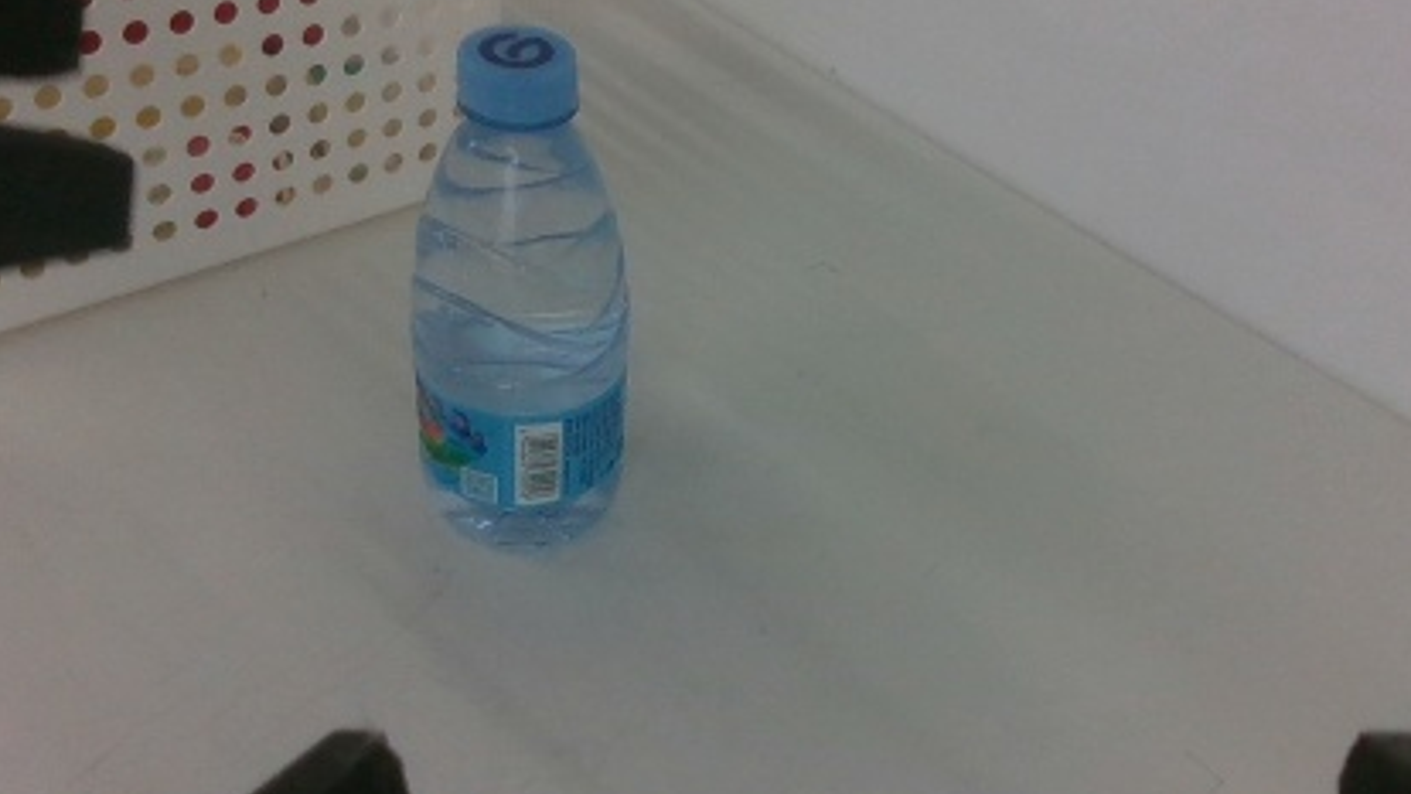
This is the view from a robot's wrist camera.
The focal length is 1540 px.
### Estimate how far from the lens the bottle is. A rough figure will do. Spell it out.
seventeen inches

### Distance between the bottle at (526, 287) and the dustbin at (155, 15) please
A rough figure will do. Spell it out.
seven inches

